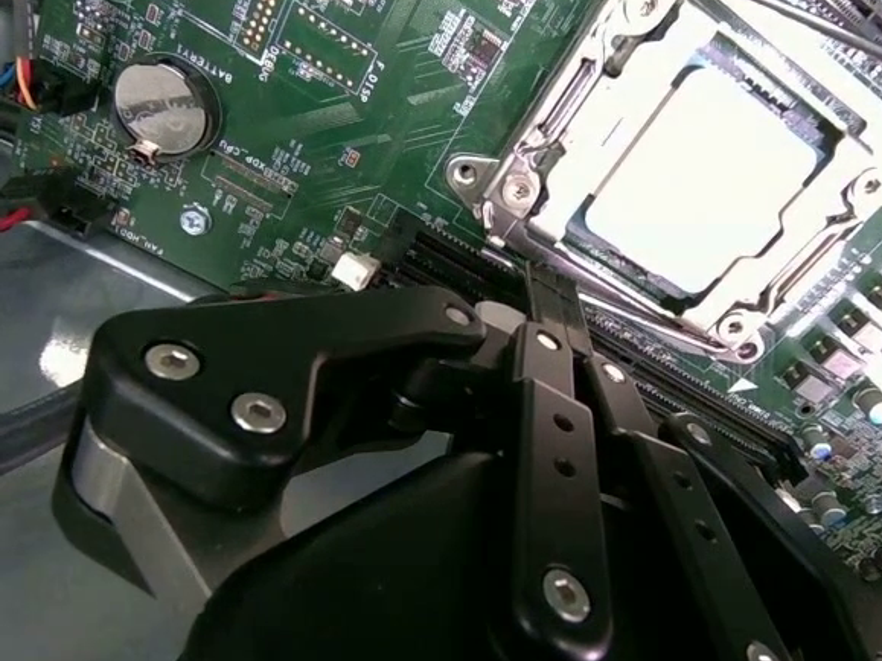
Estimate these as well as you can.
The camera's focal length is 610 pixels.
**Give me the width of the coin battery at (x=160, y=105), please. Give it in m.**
About 0.023m.

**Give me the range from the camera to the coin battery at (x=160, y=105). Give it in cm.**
It's about 13.4cm away.

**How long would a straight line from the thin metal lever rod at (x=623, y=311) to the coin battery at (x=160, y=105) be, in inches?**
Around 4.8in, point to point.

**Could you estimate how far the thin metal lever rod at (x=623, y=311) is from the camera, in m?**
The thin metal lever rod at (x=623, y=311) sits about 0.164m away.

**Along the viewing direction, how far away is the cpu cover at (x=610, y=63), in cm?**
Looks like 12.9cm.

